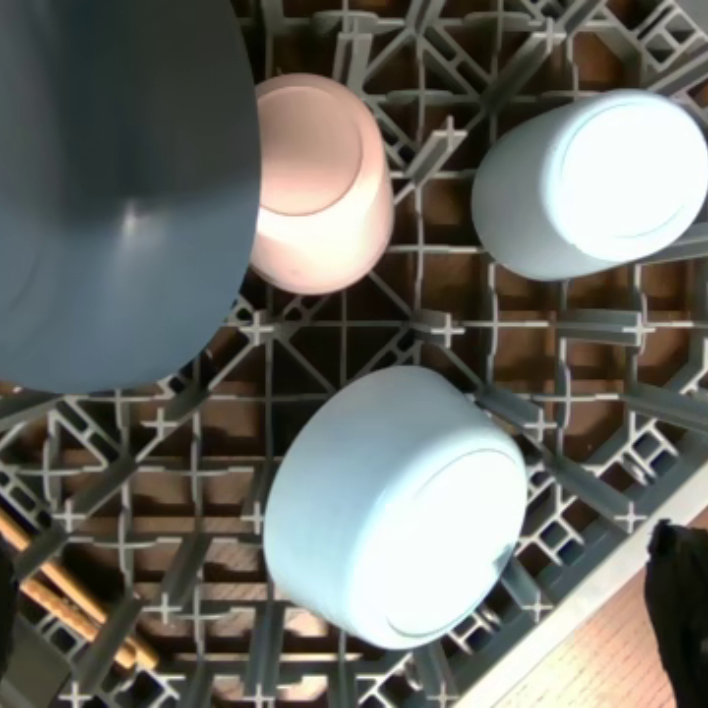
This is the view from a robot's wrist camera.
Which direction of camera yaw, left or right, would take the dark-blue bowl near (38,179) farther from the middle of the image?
right
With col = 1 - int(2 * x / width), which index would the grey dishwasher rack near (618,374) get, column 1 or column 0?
column 0
